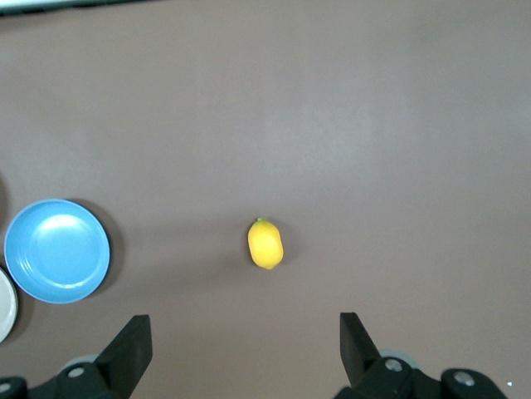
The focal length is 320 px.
Prompt: If you use the blue plate at 56,245 as a reference, is the lemon on the left or the right in the photo?
Response: right

Prompt: Does the lemon have a width below 40 mm? Answer yes or no.
Response: no

